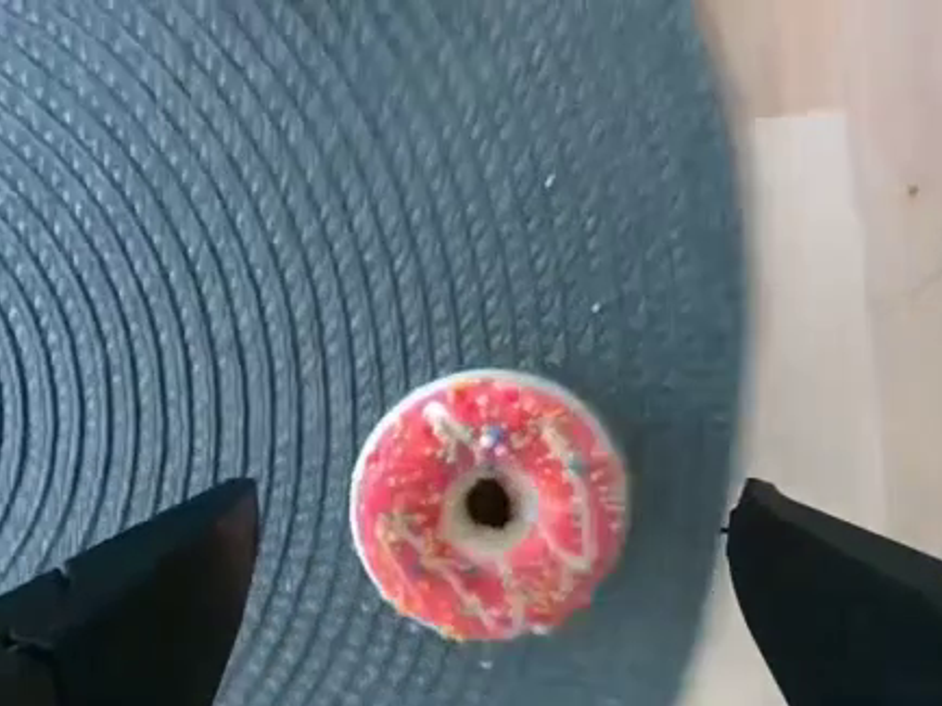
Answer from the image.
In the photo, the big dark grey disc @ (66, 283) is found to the left of the gripper.
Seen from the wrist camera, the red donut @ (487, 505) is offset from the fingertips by 0.2 centimetres left.
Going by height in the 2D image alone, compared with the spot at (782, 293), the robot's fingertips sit lower.
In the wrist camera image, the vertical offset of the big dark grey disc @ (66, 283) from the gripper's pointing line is 2.9 centimetres up.
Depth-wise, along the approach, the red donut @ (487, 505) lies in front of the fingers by 0.8 centimetres.
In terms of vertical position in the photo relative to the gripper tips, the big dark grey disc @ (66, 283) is further up.
